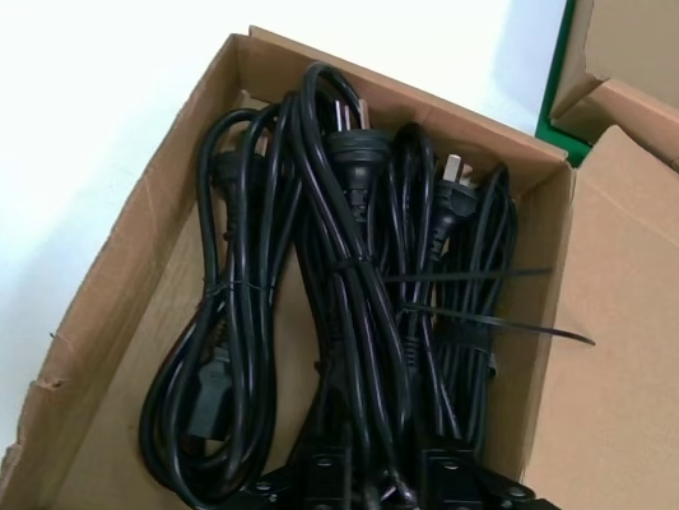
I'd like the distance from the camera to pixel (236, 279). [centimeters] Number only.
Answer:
23.2
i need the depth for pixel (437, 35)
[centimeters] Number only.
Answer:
32.6
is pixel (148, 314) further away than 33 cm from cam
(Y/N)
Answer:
N
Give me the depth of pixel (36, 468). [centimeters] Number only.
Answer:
20.2
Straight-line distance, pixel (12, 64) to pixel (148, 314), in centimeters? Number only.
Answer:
16.2
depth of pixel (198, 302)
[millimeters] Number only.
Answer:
260
